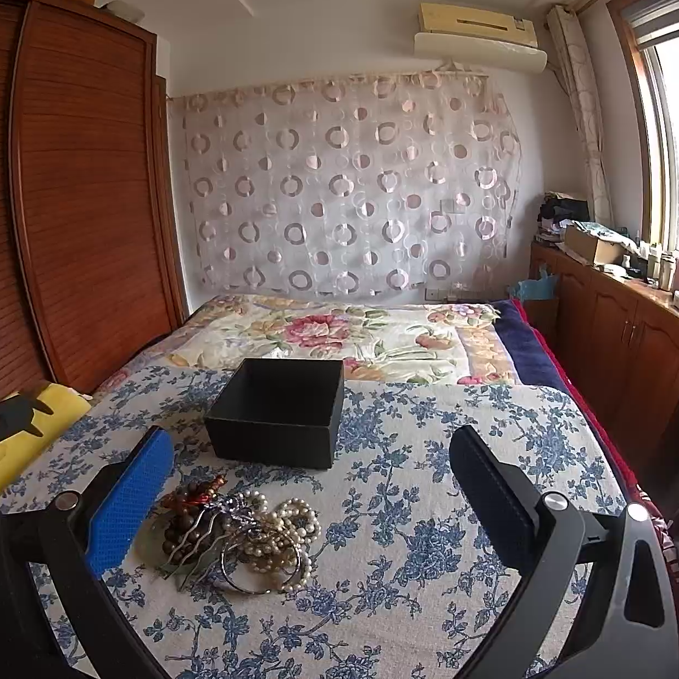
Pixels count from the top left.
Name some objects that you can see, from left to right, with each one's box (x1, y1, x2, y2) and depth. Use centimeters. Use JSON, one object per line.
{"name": "floral blanket", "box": [1, 363, 625, 679], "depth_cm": 19.7}
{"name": "wooden cabinet", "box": [9, 5, 180, 390], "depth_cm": 93.2}
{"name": "floral blanket", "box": [95, 295, 519, 399], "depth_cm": 113.4}
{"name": "black open box", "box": [204, 358, 344, 469], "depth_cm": 40.5}
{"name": "blue plastic bag", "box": [509, 265, 558, 302], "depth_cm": 155.6}
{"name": "cardboard box", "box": [522, 298, 559, 346], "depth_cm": 156.4}

